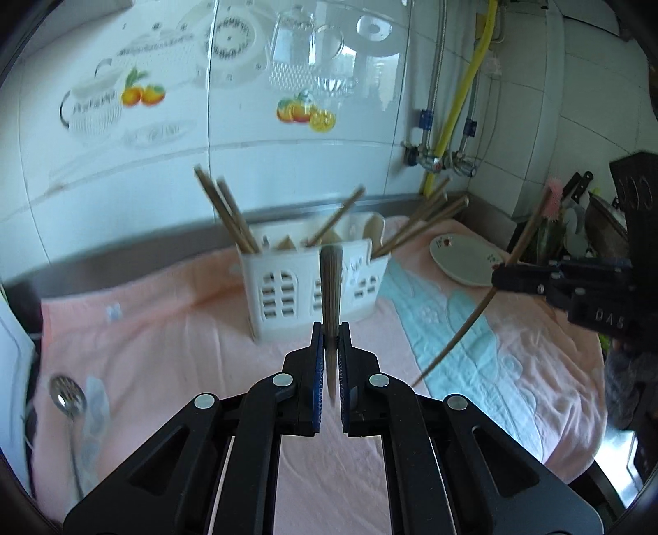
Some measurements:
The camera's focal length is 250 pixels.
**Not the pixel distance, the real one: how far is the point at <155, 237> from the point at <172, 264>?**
5.0 centimeters

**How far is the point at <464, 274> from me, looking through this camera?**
48.1 centimeters

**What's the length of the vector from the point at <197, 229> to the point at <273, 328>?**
18.0 centimeters

